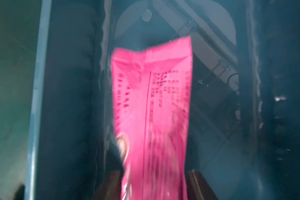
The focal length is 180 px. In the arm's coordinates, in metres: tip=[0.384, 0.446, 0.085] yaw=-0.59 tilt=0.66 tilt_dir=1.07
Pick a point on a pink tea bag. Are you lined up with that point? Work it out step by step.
Pink tea bag: pixel (150, 104)
Spot straight below the gripper: (153, 181)
Offset right in the image ≈ -0.003 m
Offset up in the image ≈ 0.042 m
Image right, in the arm's axes = (cos(yaw), sin(yaw)) = (cos(-0.59), sin(-0.59)) = (0.831, -0.556)
Image up, in the arm's axes = (-sin(yaw), cos(yaw)) = (0.556, 0.831)
Move = offset right × image right + offset up × image up = -0.003 × (0.831, -0.556) + 0.042 × (0.556, 0.831) = (0.021, 0.037) m
New position = tip + move = (0.384, 0.446) + (0.021, 0.037) = (0.405, 0.483) m
Length of the move = √(0.021² + 0.037²) = 0.043 m
Lined up (within 0.02 m)? 0.043 ≥ 0.02, so no
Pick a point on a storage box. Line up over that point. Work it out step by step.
Storage box: pixel (40, 62)
Spot straight below the gripper: (153, 181)
Offset right in the image ≈ -0.062 m
Offset up in the image ≈ 0.061 m
Image right, in the arm's axes = (cos(yaw), sin(yaw)) = (cos(-0.59), sin(-0.59)) = (0.831, -0.556)
Image up, in the arm's axes = (-sin(yaw), cos(yaw)) = (0.556, 0.831)
Move = offset right × image right + offset up × image up = -0.062 × (0.831, -0.556) + 0.061 × (0.556, 0.831) = (-0.018, 0.085) m
New position = tip + move = (0.384, 0.446) + (-0.018, 0.085) = (0.366, 0.531) m
Length of the move = √((-0.018)² + 0.085²) = 0.087 m
Lined up already (within 0.02 m)? 0.087 ≥ 0.02, so no
